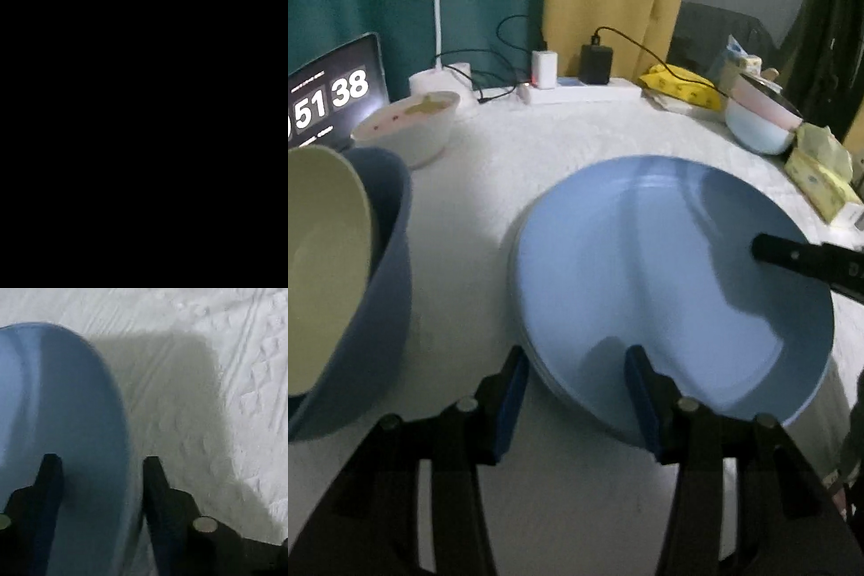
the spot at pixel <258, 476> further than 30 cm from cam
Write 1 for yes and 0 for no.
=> 0
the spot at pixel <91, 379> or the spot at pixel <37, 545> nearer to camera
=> the spot at pixel <37, 545>
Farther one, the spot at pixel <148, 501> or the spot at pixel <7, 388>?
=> the spot at pixel <7, 388>
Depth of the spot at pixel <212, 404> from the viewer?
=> about 16.0 cm
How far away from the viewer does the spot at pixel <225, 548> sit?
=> about 7.7 cm
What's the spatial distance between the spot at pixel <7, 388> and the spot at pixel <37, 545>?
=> about 11.9 cm
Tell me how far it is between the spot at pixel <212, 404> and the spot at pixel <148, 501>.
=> about 7.4 cm
